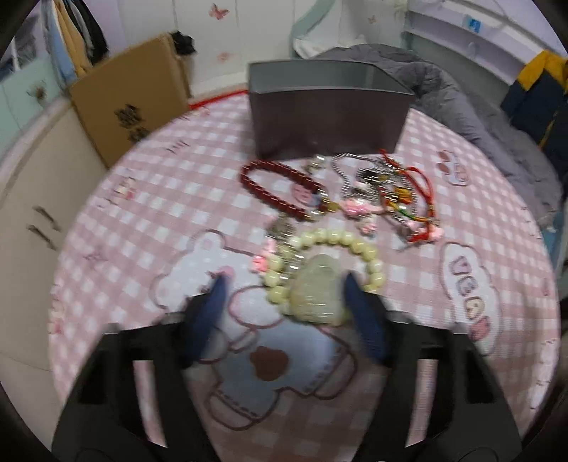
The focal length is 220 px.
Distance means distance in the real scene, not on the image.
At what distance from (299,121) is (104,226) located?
0.200 metres

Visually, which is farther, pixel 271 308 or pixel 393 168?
pixel 393 168

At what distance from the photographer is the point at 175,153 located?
0.206 meters

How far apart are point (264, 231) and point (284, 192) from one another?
3.8 centimetres

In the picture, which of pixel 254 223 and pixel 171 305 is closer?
pixel 171 305

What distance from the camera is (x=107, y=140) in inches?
26.04

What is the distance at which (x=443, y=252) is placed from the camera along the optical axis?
136mm

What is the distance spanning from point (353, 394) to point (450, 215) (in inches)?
6.38

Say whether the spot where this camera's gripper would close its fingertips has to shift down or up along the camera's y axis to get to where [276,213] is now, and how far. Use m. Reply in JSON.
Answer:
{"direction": "up", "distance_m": 0.039}

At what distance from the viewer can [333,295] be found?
11.5cm

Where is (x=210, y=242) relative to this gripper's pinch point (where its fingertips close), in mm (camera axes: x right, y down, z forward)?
(-52, -19, 16)

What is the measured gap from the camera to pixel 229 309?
0.393ft

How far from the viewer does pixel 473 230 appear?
145mm

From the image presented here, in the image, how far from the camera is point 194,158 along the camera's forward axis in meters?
0.199

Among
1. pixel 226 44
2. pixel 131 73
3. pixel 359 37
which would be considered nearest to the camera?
pixel 131 73

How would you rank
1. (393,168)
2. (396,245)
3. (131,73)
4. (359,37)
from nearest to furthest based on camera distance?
(396,245) < (393,168) < (131,73) < (359,37)

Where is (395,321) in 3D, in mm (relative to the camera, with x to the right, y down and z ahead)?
(43, 40, 72)

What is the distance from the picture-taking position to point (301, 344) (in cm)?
10.8

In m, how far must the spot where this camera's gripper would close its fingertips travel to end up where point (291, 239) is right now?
0.026

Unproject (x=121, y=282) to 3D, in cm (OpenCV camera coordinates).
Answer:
(-12.3, 4.7, 12.5)

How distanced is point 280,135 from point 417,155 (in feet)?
0.492

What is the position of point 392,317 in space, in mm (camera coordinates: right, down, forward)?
(43, 40, 75)

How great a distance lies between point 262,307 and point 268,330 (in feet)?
0.048

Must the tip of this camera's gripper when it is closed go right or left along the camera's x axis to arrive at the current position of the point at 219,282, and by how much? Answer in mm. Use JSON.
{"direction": "left", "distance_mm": 33}

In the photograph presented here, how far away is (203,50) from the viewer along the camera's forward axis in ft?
3.479

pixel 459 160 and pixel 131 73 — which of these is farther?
pixel 131 73

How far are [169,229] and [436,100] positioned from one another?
3.485 ft
